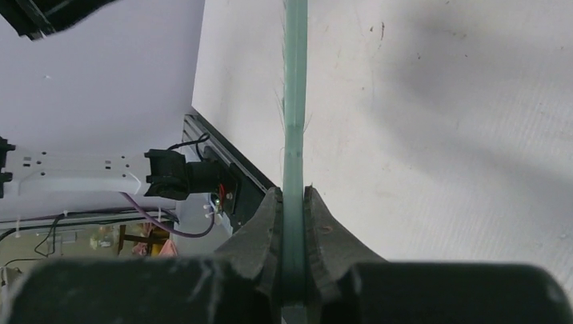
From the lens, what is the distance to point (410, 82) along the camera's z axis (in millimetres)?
306

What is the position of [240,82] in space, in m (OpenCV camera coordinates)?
(-0.085, -0.148, 0.627)

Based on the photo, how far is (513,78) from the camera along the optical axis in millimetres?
232

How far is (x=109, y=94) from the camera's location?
0.83 m

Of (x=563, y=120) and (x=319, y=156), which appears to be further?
(x=319, y=156)

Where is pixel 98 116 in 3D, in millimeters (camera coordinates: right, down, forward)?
(-458, -112, 843)

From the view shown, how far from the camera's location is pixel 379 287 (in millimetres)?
32

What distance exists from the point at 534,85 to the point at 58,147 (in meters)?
0.94

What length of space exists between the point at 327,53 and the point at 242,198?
0.31 metres

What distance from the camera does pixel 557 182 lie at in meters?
0.21

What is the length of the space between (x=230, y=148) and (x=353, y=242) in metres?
0.61

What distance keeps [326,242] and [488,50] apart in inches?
9.32

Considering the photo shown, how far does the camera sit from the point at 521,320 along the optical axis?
0.03 meters

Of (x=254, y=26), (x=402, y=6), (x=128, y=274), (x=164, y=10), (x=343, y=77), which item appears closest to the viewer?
(x=128, y=274)

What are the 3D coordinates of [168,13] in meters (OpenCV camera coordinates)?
(-0.287, -0.362, 0.826)

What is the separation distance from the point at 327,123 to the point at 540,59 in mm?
227

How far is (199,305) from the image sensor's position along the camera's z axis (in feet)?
0.10

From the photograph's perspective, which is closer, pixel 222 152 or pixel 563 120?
pixel 563 120

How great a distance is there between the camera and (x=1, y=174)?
1.594ft

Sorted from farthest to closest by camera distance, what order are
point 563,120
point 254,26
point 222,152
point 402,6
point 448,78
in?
point 222,152 → point 254,26 → point 402,6 → point 448,78 → point 563,120

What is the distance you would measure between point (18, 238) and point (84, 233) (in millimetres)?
135

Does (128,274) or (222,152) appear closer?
(128,274)

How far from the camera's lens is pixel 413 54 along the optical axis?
30.4 centimetres
